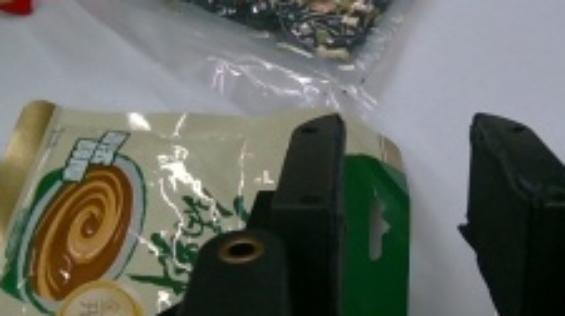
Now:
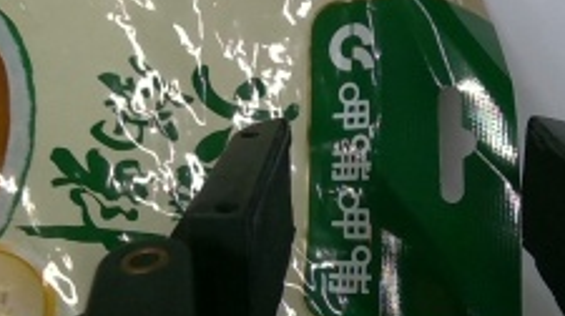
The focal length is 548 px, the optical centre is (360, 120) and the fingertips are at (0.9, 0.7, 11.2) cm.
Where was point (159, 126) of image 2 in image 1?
[212, 226]
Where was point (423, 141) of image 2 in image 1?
[360, 227]
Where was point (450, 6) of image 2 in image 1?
[379, 162]
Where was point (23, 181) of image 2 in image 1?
[133, 250]
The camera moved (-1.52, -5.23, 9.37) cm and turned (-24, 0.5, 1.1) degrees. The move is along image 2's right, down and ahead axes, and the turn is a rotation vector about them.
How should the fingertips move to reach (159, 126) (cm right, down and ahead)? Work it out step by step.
Match in image 1: (212, 226)
Lens distortion: small
With the camera's turn undone = (212, 226) rotated by (24, -0.5, -1.1) degrees = (206, -4)
Disparity in y = -4 - 126 = -130 px
Pixels from centre = -4 - 120 = -124 px
Depth = (focal length × move down - pixels from centre × move ahead) / disparity = (548 × (-5.23) - (-124) × 9.37) / (-130) = (-2866.04 - (-1161.88)) / (-130) = -1704.16 / (-130) = 13.1 cm
Right of the camera = (x - centre x) × depth / focal length = (159 - 360) × 13.1 / 548 = -4.8 cm
Down from the camera = (y - centre y) × depth / focal length = (126 - 120) × 13.1 / 548 = 0.1 cm
Offset = (right, down, depth) - fingertips = (-4.8, 0.1, 13.1) - (0.9, 0.7, 11.2) = (-5.7, -0.6, 1.9) cm
Between the fingers? no
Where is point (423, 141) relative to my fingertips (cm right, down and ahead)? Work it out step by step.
Match in image 1: (360, 227)
Lens distortion: small
With the camera's turn undone = (360, 227) rotated by (24, -0.5, -1.1) degrees = (355, -6)
Disparity in y = -6 - 141 = -147 px
Pixels from centre = -6 - 120 = -126 px
Depth = (focal length × move down - pixels from centre × move ahead) / disparity = (548 × (-5.23) - (-126) × 9.37) / (-147) = (-2866.04 - (-1180.62)) / (-147) = -1685.42 / (-147) = 11.5 cm
Right of the camera = (x - centre x) × depth / focal length = (423 - 360) × 11.5 / 548 = 1.3 cm
Down from the camera = (y - centre y) × depth / focal length = (141 - 120) × 11.5 / 548 = 0.4 cm
Offset = (right, down, depth) - fingertips = (1.3, 0.4, 11.5) - (0.9, 0.7, 11.2) = (0.4, -0.3, 0.3) cm
Between the fingers? yes
